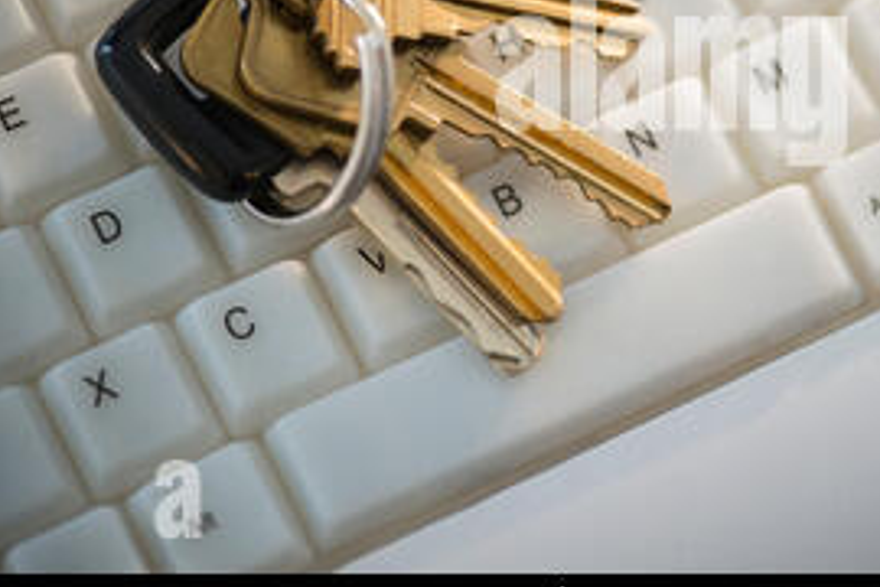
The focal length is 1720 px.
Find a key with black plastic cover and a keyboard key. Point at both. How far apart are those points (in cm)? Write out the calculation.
Key with black plastic cover: at (171, 92), depth ≈ 21.8 cm
Keyboard key: at (575, 386), depth ≈ 22.1 cm
Difference in the image plane ≈ 6.3 cm
Depth difference = 22.1 - 21.8 = 0.3 cm
Distance = √(difference in the image plane² + depth difference²) = √(6.3² + 0.3²) = 6.3 cm
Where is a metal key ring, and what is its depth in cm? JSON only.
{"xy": [366, 105], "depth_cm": 20.8}
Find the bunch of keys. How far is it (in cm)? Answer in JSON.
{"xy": [373, 102], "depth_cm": 20.8}
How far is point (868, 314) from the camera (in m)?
0.224
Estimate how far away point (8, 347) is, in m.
0.220
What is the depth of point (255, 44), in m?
0.220
